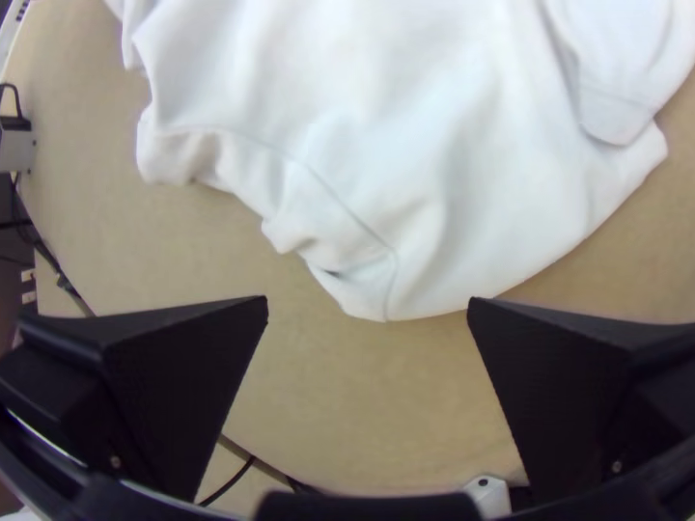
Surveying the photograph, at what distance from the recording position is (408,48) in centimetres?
13.7

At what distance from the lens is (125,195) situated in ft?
0.73

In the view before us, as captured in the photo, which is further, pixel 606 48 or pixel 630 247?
pixel 630 247

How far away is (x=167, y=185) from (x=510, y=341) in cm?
22.9

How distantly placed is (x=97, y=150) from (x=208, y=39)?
6.86 inches

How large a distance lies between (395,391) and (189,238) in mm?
171

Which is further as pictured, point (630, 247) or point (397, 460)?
point (397, 460)

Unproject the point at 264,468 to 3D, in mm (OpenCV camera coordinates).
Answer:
(-78, 192, 253)

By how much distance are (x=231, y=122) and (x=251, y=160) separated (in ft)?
0.08

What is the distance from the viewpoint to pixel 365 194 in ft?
0.46

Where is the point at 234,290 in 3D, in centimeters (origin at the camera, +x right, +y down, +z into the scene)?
(-7.6, 2.1, 21.2)

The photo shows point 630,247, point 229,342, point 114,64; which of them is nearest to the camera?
point 229,342

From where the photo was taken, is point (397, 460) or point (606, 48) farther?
point (397, 460)

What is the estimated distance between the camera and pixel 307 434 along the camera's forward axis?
228mm

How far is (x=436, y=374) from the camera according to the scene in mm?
192

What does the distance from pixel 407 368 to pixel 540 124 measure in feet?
0.51

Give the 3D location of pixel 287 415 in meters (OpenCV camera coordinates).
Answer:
(-0.046, 0.117, 0.227)

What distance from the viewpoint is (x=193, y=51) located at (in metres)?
0.14

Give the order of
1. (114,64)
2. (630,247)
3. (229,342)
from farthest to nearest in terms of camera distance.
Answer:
(114,64) → (630,247) → (229,342)

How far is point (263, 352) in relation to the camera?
0.715ft

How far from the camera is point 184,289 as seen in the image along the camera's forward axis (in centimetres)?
22.4

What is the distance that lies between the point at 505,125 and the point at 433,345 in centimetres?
12.8

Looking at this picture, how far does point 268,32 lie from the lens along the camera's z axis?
14.0 cm
